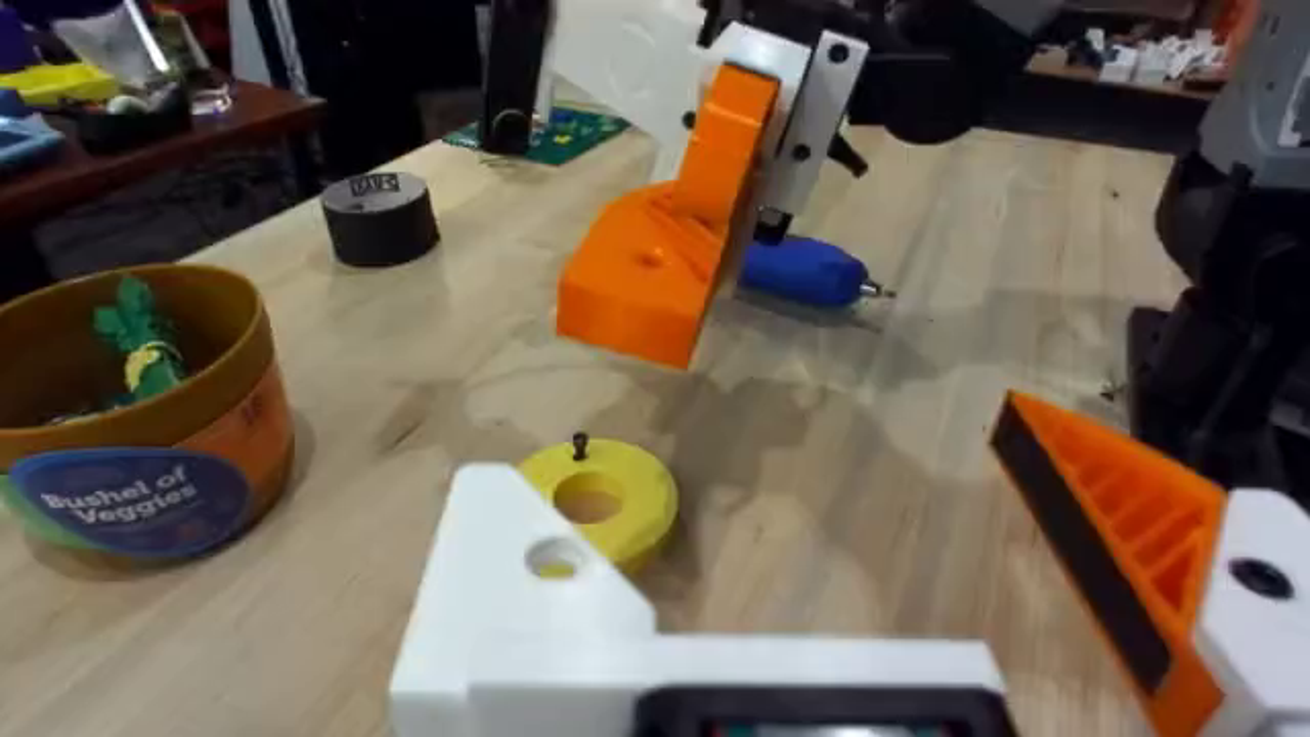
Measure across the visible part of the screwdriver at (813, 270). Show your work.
True size ≈ 4.5 cm
Opposite edges: (804, 303), (822, 242)
Apparent size = √((822 − 804)² + (303 − 242)²) = 64 px
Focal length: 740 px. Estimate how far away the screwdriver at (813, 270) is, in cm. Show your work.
Distance = focal length × true size ÷ apparent size = 740 × 4.5 ÷ 64 = 52.0 cm
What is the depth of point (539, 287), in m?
0.581
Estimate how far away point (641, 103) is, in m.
0.341
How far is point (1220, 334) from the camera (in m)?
0.383
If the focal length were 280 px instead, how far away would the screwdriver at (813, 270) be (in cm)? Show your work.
Distance = focal length × true size ÷ apparent size = 280 × 4.5 ÷ 64 = 19.7 cm
